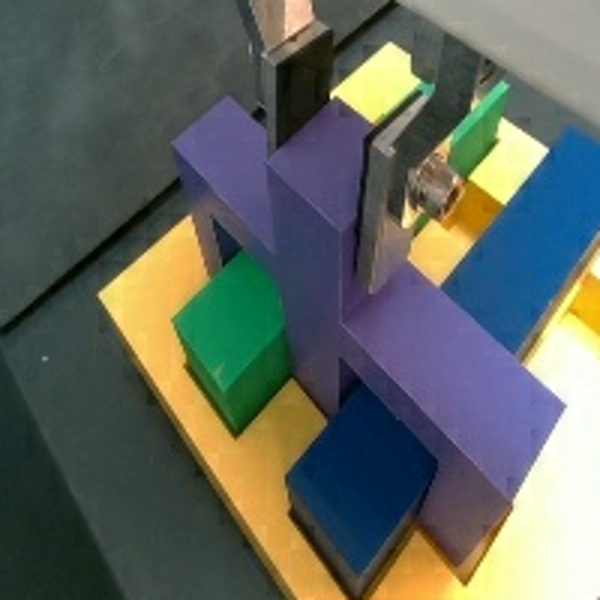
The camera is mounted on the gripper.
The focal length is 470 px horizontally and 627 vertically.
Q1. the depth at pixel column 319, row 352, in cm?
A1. 17.4 cm or so.

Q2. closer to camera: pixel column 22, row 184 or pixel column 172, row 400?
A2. Pixel column 172, row 400 is nearer.

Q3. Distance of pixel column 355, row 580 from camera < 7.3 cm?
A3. No.

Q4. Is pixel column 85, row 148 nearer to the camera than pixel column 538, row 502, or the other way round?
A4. Pretty sure it's pixel column 538, row 502.

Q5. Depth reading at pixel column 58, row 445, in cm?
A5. Looks like 26.7 cm.

